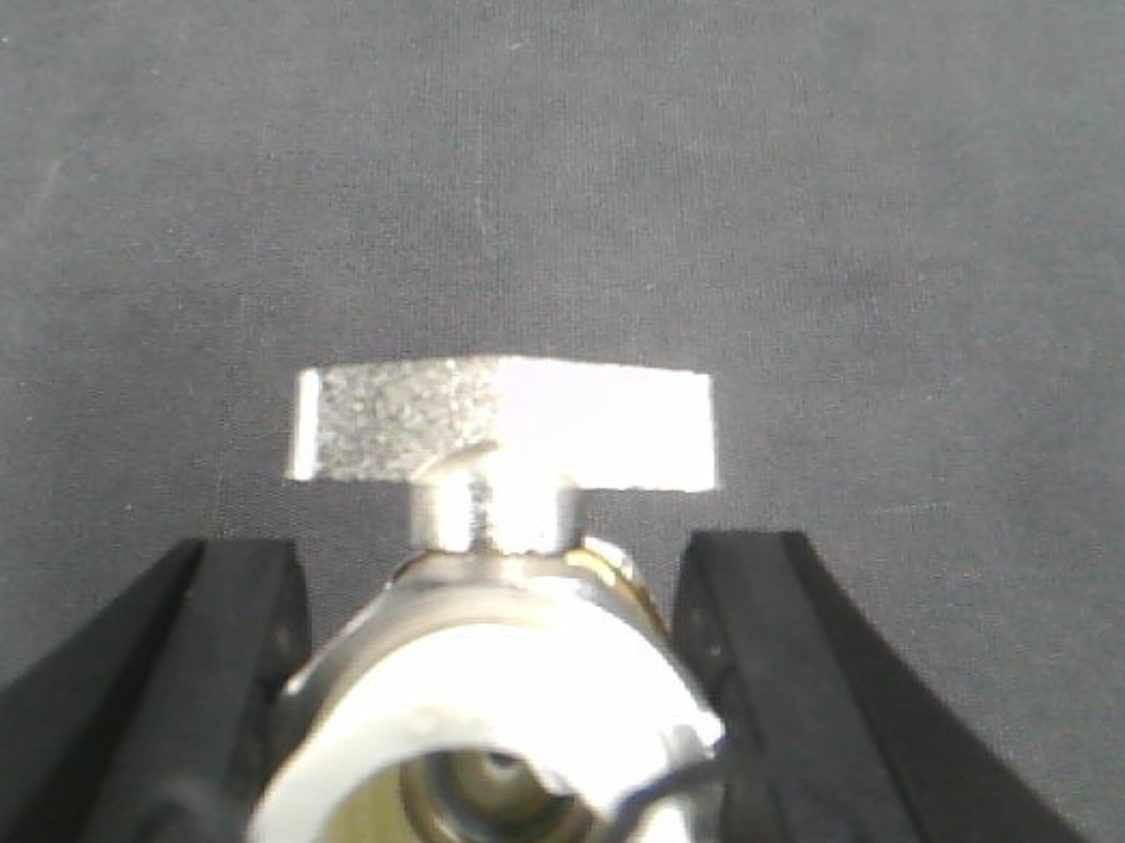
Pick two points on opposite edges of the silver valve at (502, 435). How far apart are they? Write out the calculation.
True span ~ 2.0 cm
Edge pixels: (502, 355), (502, 551)
Span in pixels = 551 - 355 = 196 px
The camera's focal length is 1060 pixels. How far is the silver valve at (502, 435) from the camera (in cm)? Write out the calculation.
Distance = focal length * true span / span in pixels = 1060 * 2.0 / 196 = 10.8 cm
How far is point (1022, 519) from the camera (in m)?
0.37
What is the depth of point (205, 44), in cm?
49.8
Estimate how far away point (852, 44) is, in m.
0.47
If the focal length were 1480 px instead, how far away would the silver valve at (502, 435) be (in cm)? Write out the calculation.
Distance = focal length * true span / span in pixels = 1480 * 2.0 / 196 = 15.1 cm
